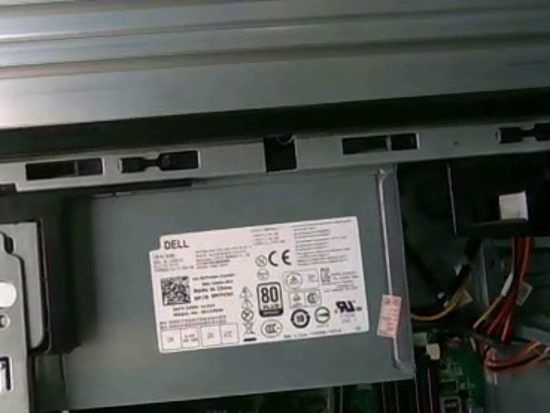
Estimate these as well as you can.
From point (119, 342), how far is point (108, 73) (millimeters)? About 216 mm apart.
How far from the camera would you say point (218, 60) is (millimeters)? Maybe 380 mm.
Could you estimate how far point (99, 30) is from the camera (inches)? Roughly 14.5 in.
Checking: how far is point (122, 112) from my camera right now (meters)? That's 0.369 m.
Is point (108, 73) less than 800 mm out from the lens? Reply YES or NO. YES
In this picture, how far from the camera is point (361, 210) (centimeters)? Approximately 22.3 cm.
